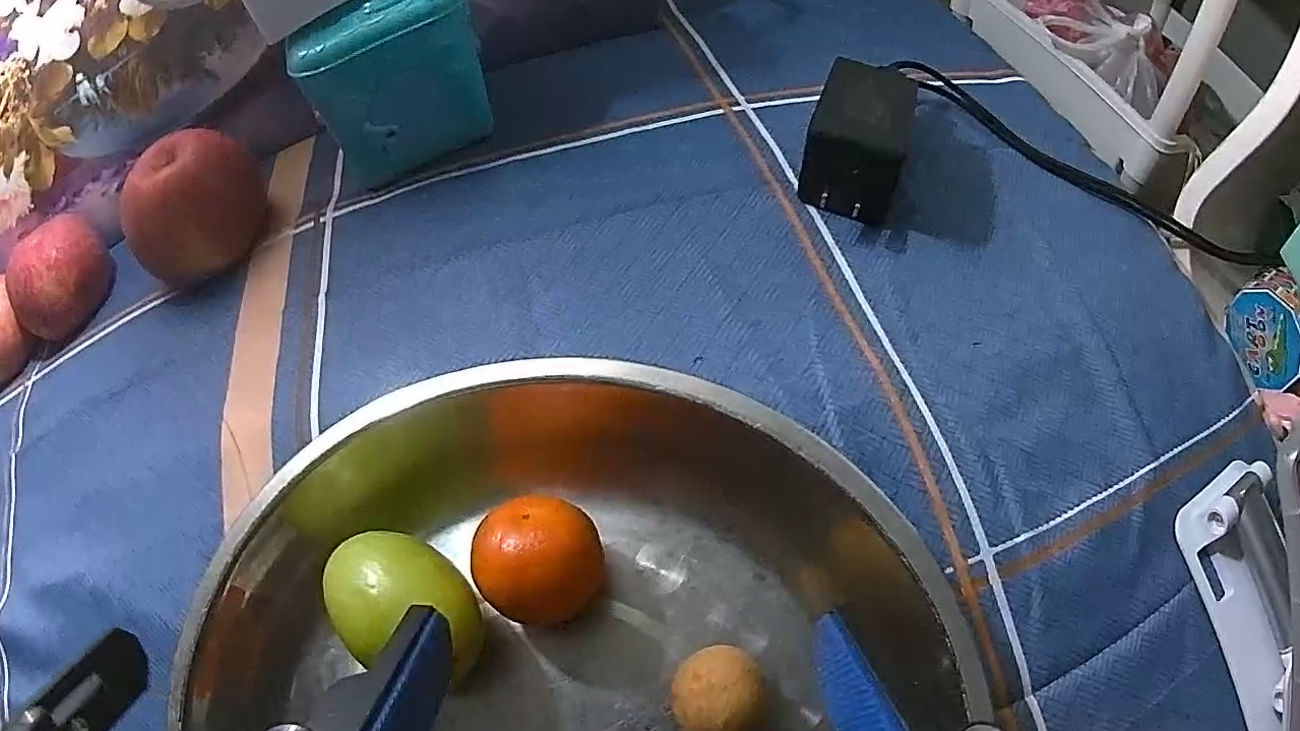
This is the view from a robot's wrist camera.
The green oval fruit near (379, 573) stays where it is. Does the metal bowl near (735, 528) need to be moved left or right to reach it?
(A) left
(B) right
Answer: (A)
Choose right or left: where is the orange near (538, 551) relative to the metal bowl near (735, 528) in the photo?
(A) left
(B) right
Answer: (A)
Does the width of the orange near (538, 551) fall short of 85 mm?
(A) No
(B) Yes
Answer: (B)
